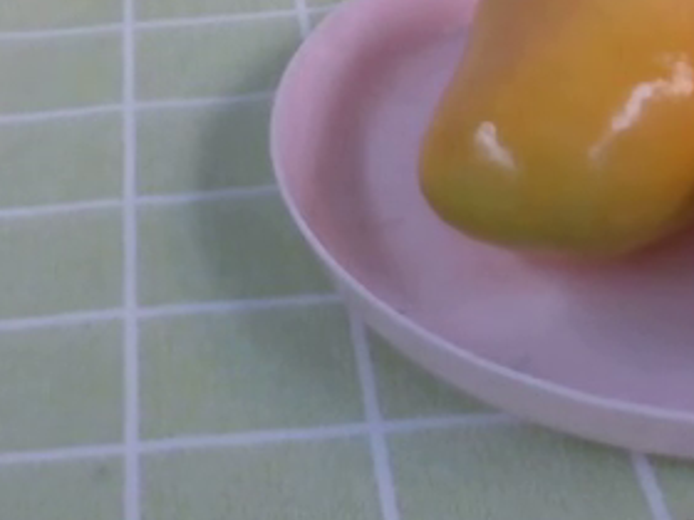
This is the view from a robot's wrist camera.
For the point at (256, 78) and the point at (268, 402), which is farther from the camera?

point at (256, 78)

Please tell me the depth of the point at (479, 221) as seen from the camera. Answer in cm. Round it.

30

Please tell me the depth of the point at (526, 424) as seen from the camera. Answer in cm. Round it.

29

